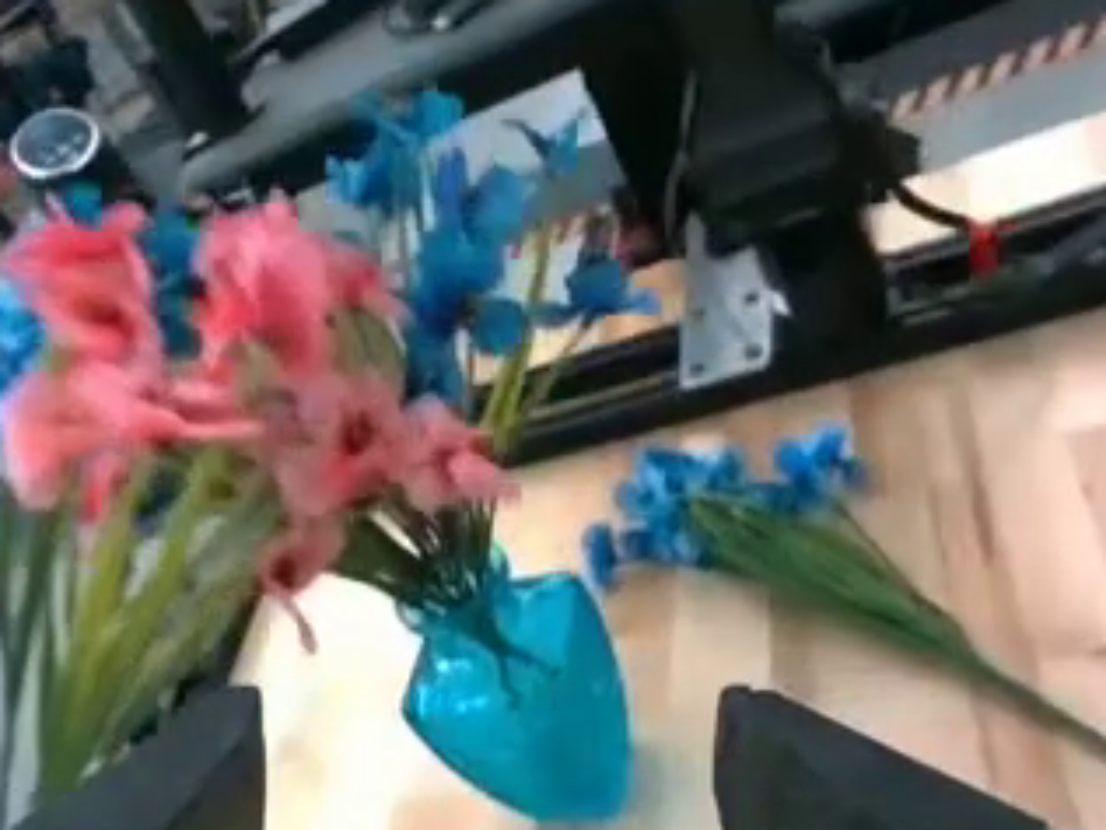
Choose which is longer in real life, the pink flower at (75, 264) or the teal vase.
teal vase
How does the pink flower compare with the teal vase in distance from the camera? Answer farther or closer.
closer
in this photo, which way does the teal vase have to slide to end up at the pink flower: right or left?
left
To land on the teal vase, should the pink flower move up or down on screen?
down
